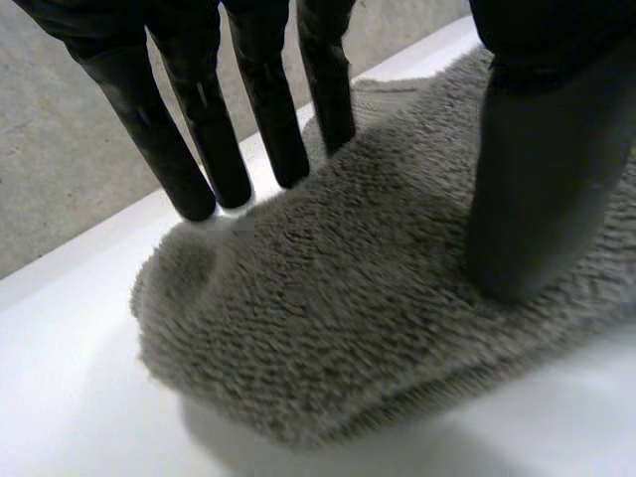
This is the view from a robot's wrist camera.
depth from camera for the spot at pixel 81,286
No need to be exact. 0.35 m
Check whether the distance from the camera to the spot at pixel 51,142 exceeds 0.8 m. no
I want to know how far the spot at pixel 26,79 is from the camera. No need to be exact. 0.46 m
